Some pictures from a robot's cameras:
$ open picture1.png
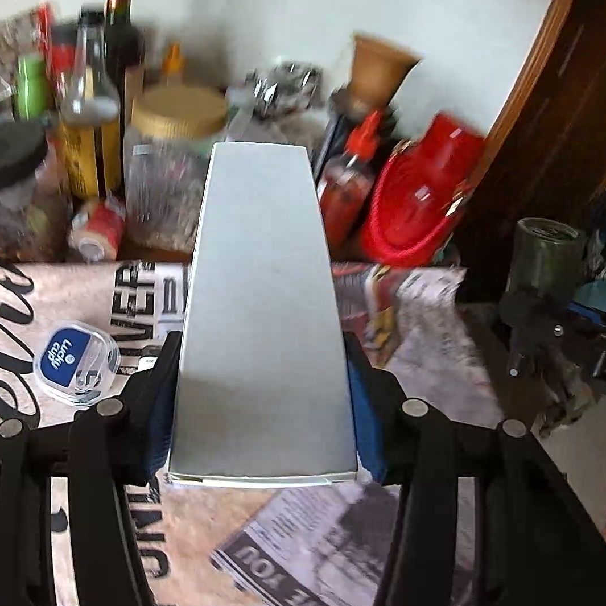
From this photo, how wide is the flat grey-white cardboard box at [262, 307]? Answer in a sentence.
In reality, the flat grey-white cardboard box at [262, 307] is 0.048 m wide.
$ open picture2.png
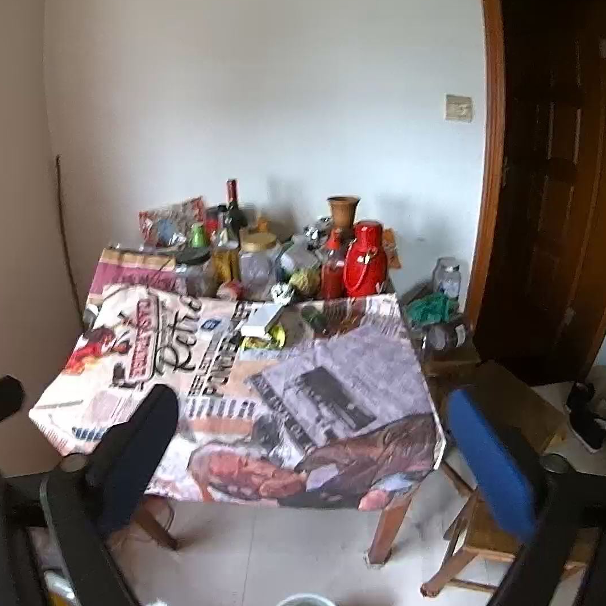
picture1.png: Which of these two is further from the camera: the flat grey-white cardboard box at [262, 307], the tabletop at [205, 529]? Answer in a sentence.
Between the flat grey-white cardboard box at [262, 307] and the tabletop at [205, 529], the greater distance from the camera belongs to the tabletop.
